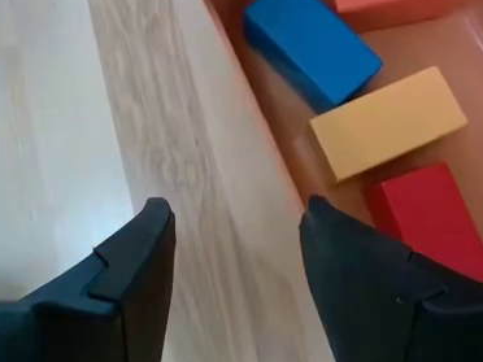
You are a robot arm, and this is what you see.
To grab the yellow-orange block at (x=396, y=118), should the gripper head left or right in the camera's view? Right
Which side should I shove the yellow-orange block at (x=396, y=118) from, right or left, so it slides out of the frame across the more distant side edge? Right
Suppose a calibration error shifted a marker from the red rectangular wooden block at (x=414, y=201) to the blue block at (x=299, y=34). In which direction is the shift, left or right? Left
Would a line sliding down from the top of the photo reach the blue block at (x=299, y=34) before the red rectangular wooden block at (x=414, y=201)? Yes
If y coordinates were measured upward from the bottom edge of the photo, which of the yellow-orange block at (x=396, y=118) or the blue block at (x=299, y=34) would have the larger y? The blue block
